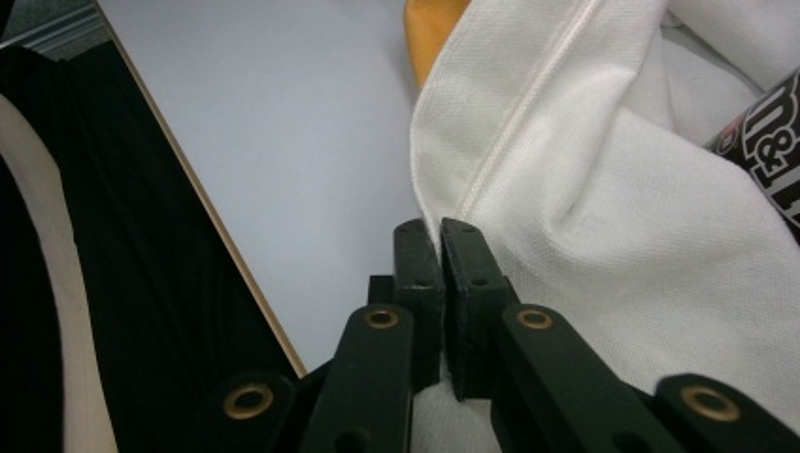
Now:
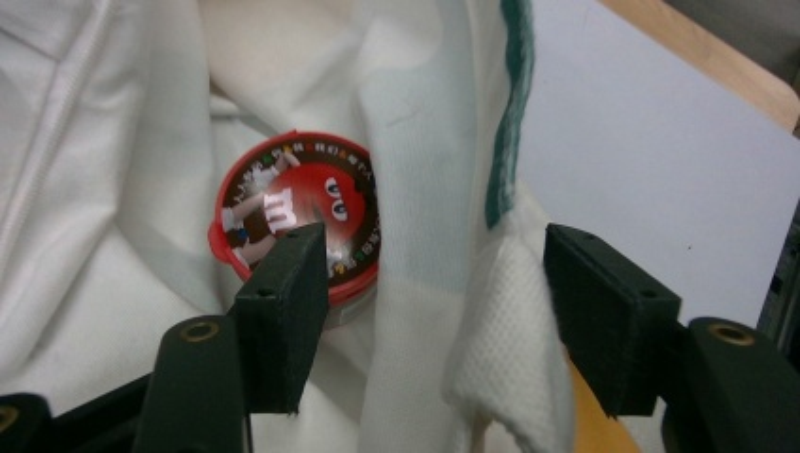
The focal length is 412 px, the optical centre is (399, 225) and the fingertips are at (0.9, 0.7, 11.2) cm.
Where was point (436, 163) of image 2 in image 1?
out of view
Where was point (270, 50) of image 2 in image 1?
out of view
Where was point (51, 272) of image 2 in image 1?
[580, 129]
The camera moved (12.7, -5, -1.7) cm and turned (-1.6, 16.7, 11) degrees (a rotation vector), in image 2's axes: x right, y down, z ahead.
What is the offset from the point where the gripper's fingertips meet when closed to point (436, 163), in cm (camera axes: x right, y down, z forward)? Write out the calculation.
In image 1: out of view, so can't triangulate
Depth: about 13.2 cm
Right of the camera = (x - centre x) * depth / focal length = (436 - 399) * 13.2 / 412 = 1.2 cm
Down from the camera = (y - centre y) * depth / focal length = (163 - 225) * 13.2 / 412 = -2.0 cm
Offset = (right, down, depth) - fingertips = (1.2, -2.0, 13.2) - (0.9, 0.7, 11.2) = (0.3, -2.7, 2.0) cm
Between the fingers? no
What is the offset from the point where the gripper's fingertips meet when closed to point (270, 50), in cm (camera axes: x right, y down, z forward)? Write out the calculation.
In image 1: out of view, so can't triangulate
Depth: about 20.7 cm
Right of the camera = (x - centre x) * depth / focal length = (270 - 399) * 20.7 / 412 = -6.5 cm
Down from the camera = (y - centre y) * depth / focal length = (50 - 225) * 20.7 / 412 = -8.8 cm
Offset = (right, down, depth) - fingertips = (-6.5, -8.8, 20.7) - (0.9, 0.7, 11.2) = (-7.4, -9.5, 9.5) cm
Between the fingers? no
